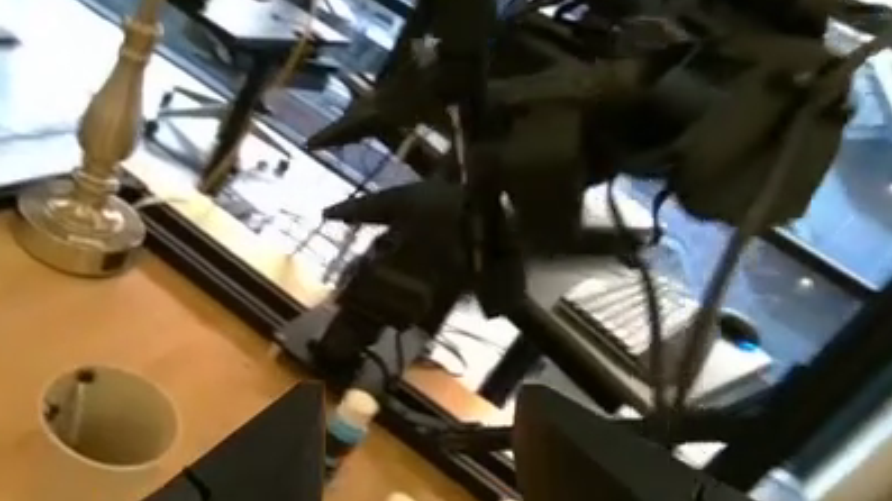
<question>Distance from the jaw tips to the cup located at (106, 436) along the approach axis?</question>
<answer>321 mm</answer>
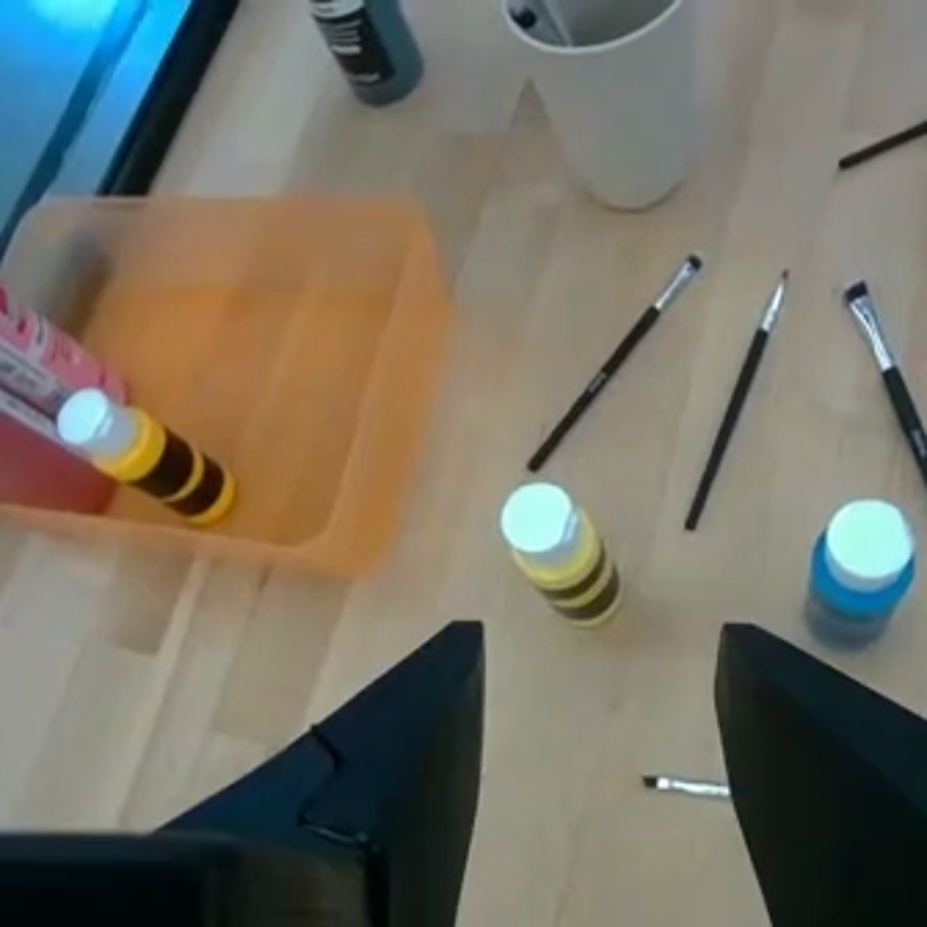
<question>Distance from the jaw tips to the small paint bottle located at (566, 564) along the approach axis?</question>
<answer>209 mm</answer>
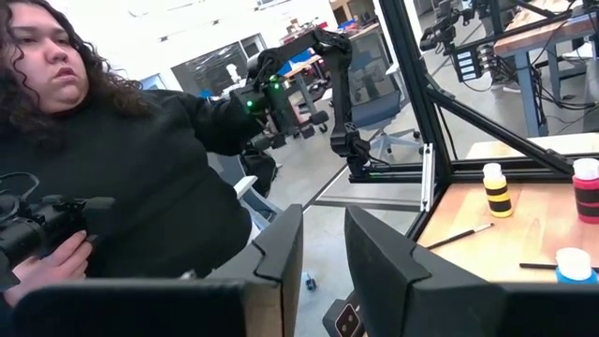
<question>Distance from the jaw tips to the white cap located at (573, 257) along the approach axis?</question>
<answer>174 mm</answer>
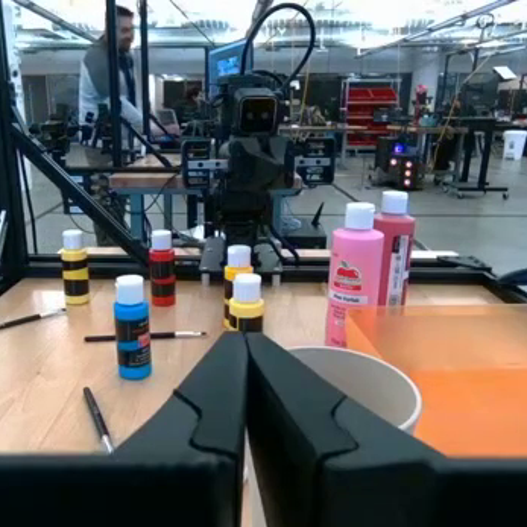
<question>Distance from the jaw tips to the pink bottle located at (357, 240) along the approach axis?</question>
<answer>366 mm</answer>
